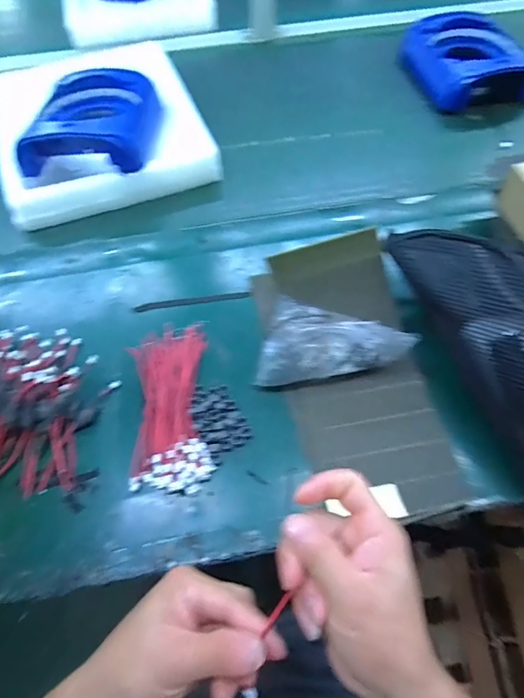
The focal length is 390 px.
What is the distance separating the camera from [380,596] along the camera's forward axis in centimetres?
20.4

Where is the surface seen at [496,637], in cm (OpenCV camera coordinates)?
(41.3, 50.9, 69.1)

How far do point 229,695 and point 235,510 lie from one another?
0.426ft

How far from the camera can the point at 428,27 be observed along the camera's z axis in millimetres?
690

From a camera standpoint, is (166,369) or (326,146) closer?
(166,369)

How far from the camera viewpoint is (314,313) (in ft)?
1.283

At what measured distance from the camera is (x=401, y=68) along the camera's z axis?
0.685 m

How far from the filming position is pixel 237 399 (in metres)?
0.390

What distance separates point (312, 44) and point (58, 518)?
0.891 metres

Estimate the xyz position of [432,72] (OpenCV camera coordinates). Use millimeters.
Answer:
(286, -463, 659)

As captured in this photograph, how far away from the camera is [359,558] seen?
0.230m

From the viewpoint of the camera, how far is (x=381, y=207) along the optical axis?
0.535 m

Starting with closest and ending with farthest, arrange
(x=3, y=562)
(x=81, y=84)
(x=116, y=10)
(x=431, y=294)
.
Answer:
(x=3, y=562) < (x=431, y=294) < (x=81, y=84) < (x=116, y=10)

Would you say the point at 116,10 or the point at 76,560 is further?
the point at 116,10

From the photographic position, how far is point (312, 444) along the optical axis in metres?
0.370

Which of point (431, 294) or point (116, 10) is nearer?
point (431, 294)

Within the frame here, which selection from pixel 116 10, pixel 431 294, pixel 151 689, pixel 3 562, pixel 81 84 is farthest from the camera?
pixel 116 10

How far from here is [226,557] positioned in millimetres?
318

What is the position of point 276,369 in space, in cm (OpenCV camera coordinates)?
(1.4, 1.9, 37.9)

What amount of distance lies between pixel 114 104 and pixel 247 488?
55.6 centimetres

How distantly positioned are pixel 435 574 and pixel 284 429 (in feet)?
2.337

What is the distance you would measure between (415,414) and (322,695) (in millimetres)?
285

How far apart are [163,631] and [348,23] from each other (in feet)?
3.225
